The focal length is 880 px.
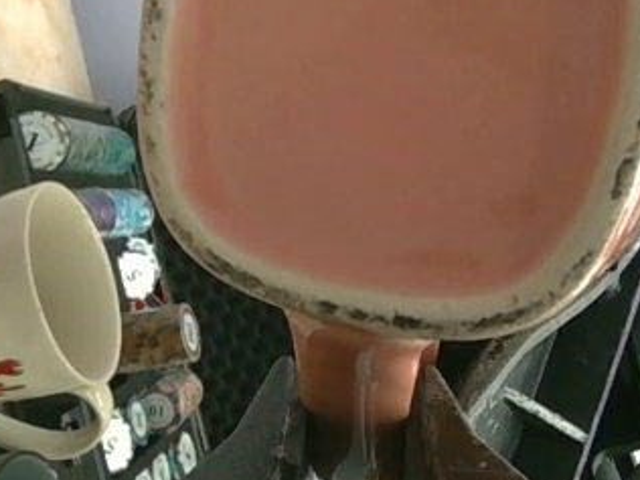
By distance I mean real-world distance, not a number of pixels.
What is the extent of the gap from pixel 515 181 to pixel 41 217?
1.117ft

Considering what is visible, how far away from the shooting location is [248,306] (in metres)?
0.82

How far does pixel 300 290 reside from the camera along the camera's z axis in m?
0.10

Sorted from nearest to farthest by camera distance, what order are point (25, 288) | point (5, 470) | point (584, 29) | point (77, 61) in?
point (584, 29) → point (25, 288) → point (5, 470) → point (77, 61)

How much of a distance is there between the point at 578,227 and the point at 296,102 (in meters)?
0.03

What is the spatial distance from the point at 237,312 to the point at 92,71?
0.998 ft

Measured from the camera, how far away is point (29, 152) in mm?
587

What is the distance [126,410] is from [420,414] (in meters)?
0.54

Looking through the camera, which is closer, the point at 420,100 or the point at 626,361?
the point at 420,100

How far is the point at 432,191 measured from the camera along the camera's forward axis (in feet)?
0.31

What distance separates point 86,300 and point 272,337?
41.8 cm

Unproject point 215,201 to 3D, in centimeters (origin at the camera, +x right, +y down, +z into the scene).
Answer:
(-1.1, -0.4, 9.7)

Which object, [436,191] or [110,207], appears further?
[110,207]

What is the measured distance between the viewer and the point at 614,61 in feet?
0.28

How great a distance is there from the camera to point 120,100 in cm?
91.3

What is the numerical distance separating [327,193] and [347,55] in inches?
0.58

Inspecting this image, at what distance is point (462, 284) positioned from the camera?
0.09 m

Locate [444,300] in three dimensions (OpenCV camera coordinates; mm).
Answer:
(14, 7, 95)

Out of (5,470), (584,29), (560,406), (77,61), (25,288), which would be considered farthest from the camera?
(77,61)

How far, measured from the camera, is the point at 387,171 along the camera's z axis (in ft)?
0.31

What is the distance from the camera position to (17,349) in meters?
0.35

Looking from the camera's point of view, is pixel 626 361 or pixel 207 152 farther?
pixel 626 361

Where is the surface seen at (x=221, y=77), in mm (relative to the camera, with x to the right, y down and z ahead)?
(-10, -17, 95)
